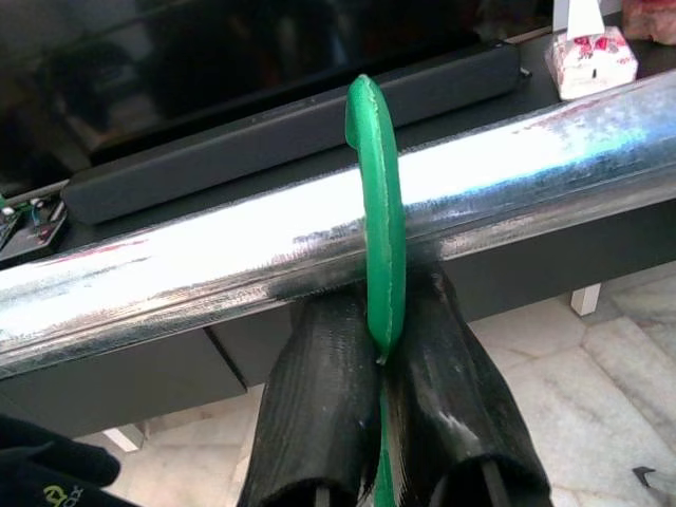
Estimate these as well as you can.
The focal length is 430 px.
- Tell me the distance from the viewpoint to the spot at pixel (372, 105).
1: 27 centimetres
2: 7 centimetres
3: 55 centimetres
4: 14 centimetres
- 2
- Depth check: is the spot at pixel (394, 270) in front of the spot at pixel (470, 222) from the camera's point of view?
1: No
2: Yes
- 2
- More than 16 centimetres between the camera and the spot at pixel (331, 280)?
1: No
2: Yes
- 1
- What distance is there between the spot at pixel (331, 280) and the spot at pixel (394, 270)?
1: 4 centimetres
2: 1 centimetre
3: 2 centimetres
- 3
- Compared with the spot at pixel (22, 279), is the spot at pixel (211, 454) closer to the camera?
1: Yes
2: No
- 2
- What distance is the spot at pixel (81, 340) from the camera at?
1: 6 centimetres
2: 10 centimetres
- 2
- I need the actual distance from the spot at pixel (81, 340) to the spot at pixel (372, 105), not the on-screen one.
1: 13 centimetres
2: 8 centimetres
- 2
